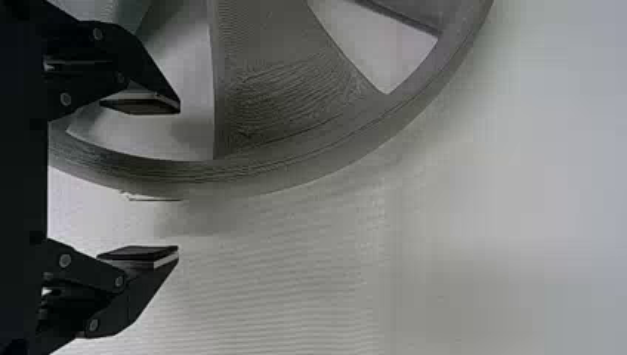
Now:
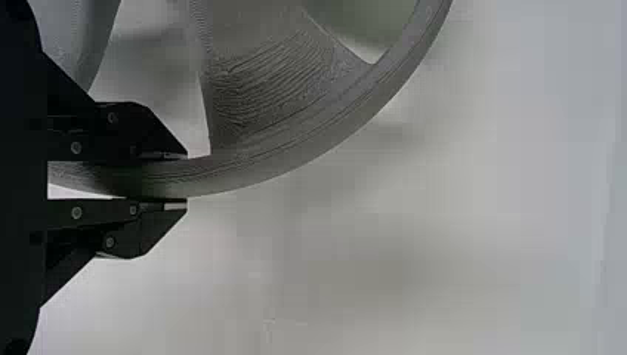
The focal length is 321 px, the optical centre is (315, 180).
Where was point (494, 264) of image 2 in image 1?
out of view
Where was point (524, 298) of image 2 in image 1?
out of view
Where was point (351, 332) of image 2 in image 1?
out of view
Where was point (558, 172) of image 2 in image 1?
out of view
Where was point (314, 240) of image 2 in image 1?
[426, 326]
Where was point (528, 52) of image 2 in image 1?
out of view
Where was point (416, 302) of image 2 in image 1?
out of view
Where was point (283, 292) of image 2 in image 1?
out of view
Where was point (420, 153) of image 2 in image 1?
[560, 197]
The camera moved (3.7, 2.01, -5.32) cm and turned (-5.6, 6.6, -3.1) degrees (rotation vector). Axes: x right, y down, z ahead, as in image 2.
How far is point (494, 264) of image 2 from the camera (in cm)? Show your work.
Match in image 1: out of view, so can't triangulate
Estimated depth ≈ 26.0 cm
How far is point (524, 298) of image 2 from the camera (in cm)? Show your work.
Match in image 1: out of view, so can't triangulate
Estimated depth ≈ 26.3 cm
